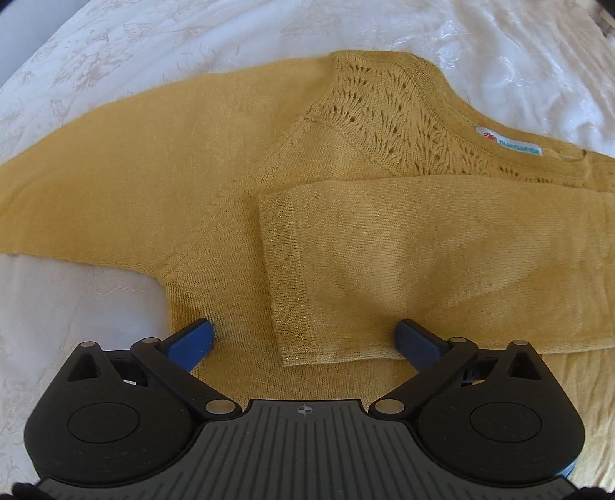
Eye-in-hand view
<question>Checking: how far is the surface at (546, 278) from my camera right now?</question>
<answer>The surface at (546, 278) sits about 140mm away.</answer>
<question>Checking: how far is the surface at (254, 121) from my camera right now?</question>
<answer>The surface at (254, 121) sits about 172mm away.</answer>
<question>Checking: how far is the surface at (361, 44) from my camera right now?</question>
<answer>The surface at (361, 44) sits about 201mm away.</answer>
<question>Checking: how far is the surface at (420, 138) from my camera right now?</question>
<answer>The surface at (420, 138) sits about 167mm away.</answer>
